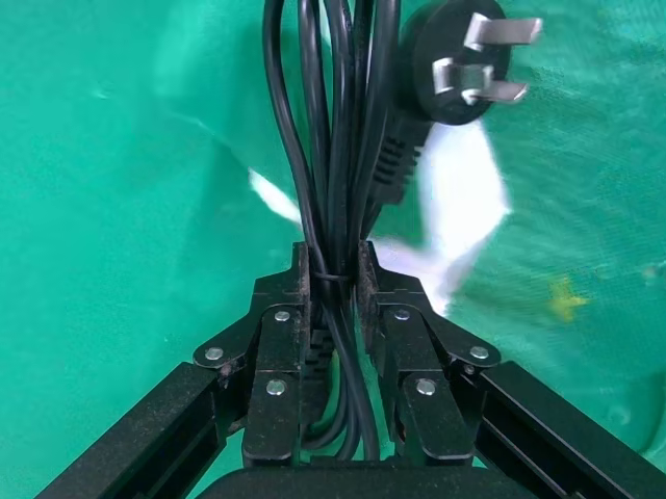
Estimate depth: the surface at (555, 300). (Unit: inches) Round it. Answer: 7 in
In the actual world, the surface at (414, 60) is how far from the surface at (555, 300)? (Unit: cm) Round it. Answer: 10 cm
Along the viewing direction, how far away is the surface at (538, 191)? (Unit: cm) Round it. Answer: 16 cm
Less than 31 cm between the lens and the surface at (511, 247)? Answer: yes
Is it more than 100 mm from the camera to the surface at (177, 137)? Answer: yes
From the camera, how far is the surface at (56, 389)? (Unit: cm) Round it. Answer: 29 cm
